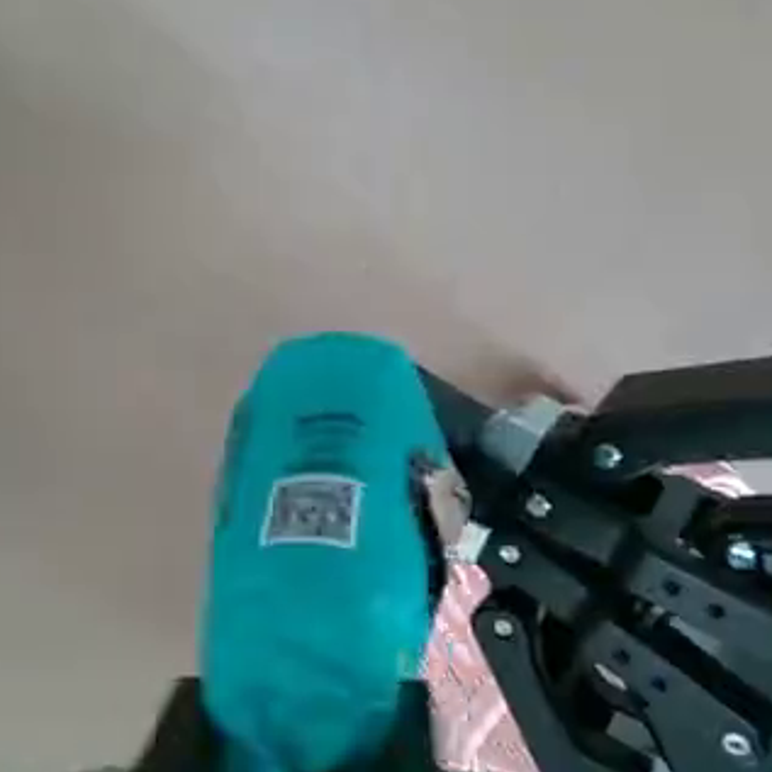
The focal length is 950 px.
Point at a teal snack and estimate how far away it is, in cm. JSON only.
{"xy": [312, 578], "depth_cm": 13.4}
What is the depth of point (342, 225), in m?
0.568
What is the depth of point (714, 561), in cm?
18.8
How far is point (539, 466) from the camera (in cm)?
20.1
